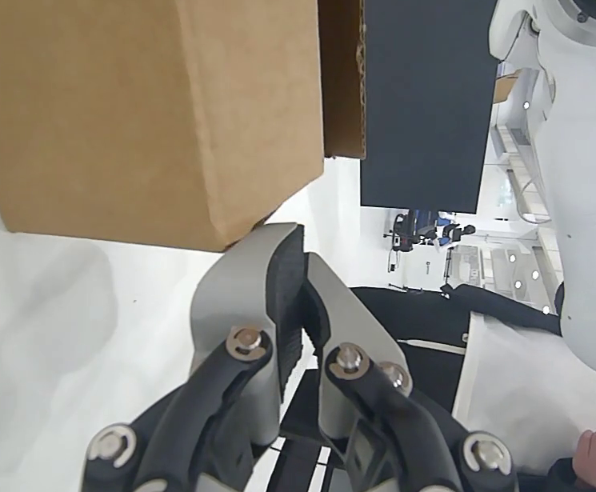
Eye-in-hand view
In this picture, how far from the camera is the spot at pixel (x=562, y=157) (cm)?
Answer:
Roughly 29.4 cm.
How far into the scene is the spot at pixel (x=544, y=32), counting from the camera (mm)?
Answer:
Roughly 240 mm.
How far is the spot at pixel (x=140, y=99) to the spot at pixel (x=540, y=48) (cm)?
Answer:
Roughly 27.9 cm.
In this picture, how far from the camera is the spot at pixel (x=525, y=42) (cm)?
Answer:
Roughly 27.2 cm.
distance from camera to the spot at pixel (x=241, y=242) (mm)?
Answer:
Roughly 105 mm.
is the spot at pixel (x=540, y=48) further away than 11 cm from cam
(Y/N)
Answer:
Y.
